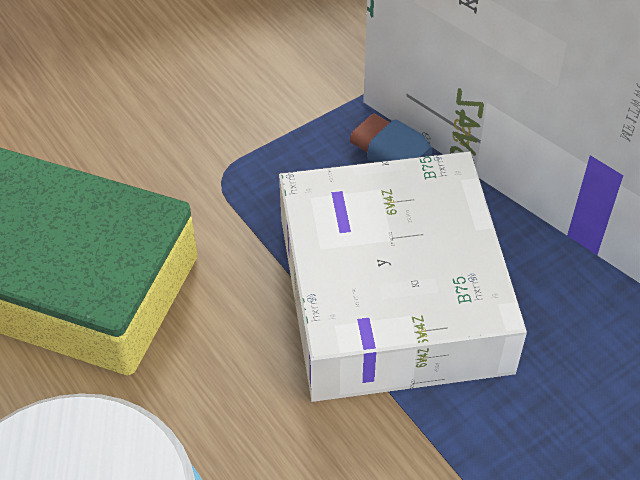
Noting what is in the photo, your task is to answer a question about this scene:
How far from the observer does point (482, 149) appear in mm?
413

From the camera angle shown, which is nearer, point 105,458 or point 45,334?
point 105,458

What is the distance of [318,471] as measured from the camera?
0.352 metres

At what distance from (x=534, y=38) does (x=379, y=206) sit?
7.6 centimetres

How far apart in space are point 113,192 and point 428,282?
11.3 centimetres

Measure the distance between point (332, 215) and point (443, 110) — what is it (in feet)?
0.224

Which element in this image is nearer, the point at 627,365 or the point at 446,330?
the point at 446,330

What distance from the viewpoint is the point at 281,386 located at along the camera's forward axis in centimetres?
37.1

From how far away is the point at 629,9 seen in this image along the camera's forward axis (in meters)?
0.322

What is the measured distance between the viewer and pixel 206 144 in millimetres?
438

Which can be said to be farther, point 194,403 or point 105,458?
point 194,403

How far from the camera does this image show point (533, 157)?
15.52 inches

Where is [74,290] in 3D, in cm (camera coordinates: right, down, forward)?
(-7.9, 1.6, 35.8)

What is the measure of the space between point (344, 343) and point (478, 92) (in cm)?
10.8

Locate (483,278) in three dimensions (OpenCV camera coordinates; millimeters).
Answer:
(54, 13, 363)

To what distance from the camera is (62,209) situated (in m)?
0.378

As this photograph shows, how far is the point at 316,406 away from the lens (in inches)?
14.43
